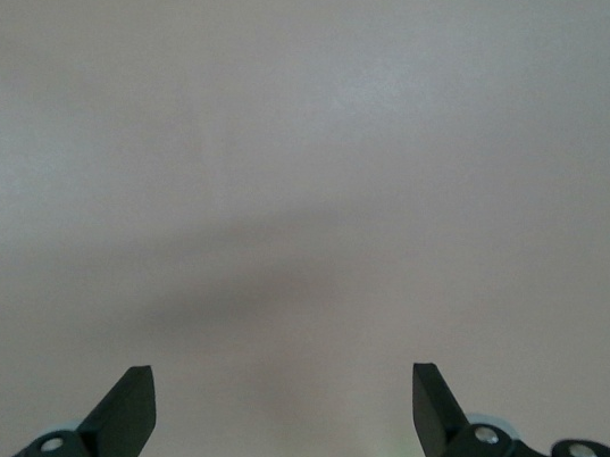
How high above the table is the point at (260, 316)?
0.0 centimetres
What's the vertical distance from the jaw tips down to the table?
47.7 centimetres
